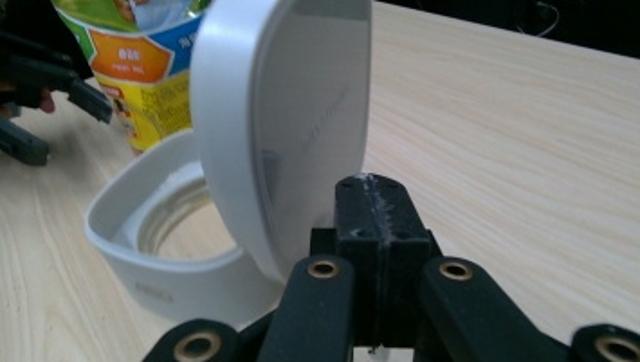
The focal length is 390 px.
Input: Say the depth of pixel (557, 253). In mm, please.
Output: About 227 mm.
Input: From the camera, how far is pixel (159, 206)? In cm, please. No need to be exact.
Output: Depth: 17 cm.
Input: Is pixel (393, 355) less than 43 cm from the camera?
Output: Yes.
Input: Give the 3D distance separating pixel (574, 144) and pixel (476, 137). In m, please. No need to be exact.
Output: ~0.07 m
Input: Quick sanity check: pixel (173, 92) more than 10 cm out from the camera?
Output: Yes.
